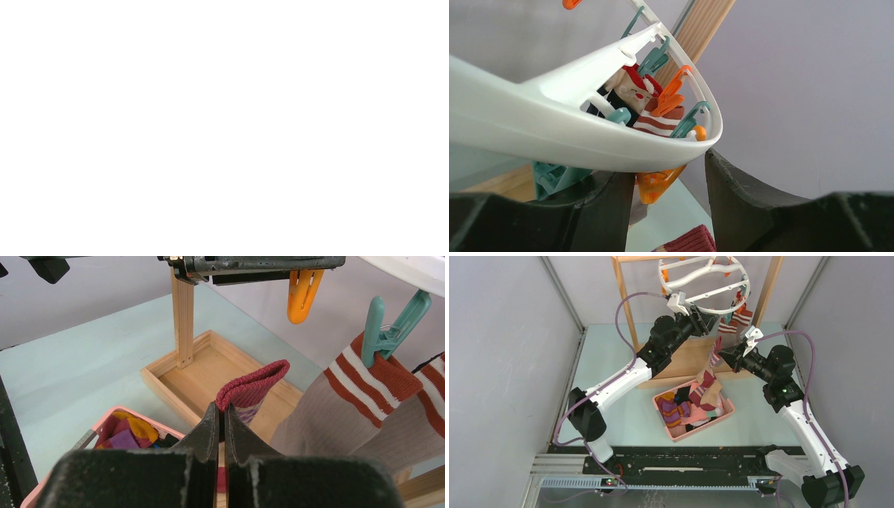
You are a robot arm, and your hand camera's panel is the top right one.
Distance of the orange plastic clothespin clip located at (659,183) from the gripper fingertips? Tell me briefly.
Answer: My estimate: 0.9 inches.
